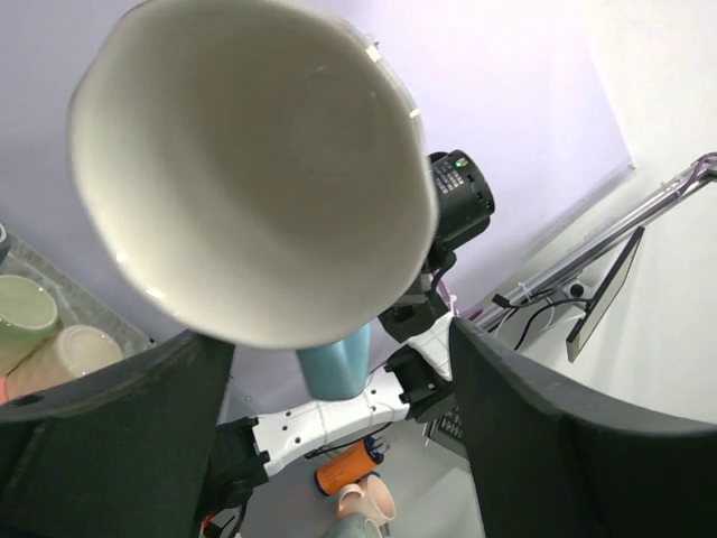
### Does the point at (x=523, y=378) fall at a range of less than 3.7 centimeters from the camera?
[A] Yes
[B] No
[B]

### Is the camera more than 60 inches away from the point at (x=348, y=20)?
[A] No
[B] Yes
[A]

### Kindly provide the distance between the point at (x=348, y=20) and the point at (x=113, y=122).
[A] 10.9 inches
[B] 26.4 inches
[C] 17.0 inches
[B]

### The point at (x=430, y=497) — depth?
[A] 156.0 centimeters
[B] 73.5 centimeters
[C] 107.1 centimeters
[C]

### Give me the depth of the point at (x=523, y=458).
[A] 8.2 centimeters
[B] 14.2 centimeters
[A]

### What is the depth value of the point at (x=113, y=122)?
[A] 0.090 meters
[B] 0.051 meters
[A]

